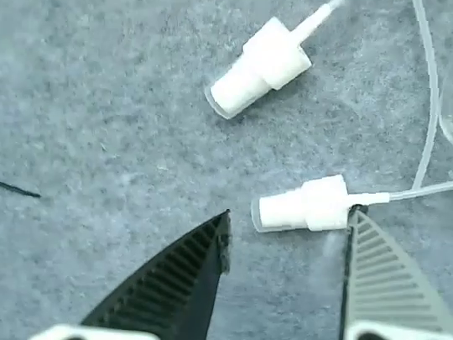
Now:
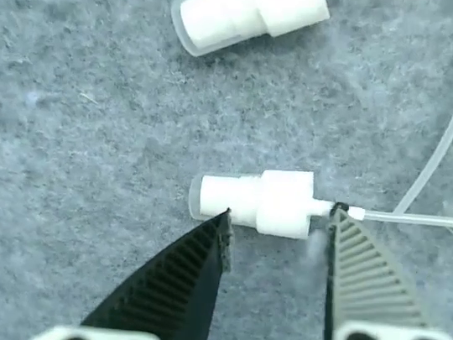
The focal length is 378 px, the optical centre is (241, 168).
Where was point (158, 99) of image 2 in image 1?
[211, 155]
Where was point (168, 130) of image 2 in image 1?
[223, 175]
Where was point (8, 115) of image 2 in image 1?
[111, 196]
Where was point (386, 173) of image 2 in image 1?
[398, 161]
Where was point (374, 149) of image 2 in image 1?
[382, 145]
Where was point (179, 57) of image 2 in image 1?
[218, 122]
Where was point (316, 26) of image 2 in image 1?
[306, 72]
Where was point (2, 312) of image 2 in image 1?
out of view
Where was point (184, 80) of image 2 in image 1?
[226, 137]
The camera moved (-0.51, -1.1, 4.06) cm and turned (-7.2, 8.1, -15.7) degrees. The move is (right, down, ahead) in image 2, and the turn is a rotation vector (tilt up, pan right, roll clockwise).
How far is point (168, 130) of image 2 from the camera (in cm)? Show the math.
In image 1: (223, 175)
Lens distortion: small
Without the rotation = (223, 175) rotated by (7.2, -8.1, 15.7) degrees = (174, 115)
Parallax in y = 115 - 130 = -15 px
Pixels from centre = 115 - 168 = -53 px
Depth = (focal length × move down - pixels from centre × move ahead) / parallax = (378 × (-1.1) - (-53) × 4.06) / (-15) = (-415.8 - (-215.18)) / (-15) = -200.62 / (-15) = 13.4 cm
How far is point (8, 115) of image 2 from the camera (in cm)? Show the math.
In image 1: (111, 196)
Lens distortion: small
Without the rotation = (111, 196) rotated by (7.2, -8.1, 15.7) degrees = (51, 103)
Parallax in x = 51 - 8 = 43 px
Pixels from centre = 51 - 241 = -190 px
Depth = (focal length × move right - pixels from centre × move ahead) / parallax = (378 × (-0.51) - (-190) × 4.06) / 43 = (-192.78 - (-771.4)) / 43 = 578.62 / 43 = 13.5 cm
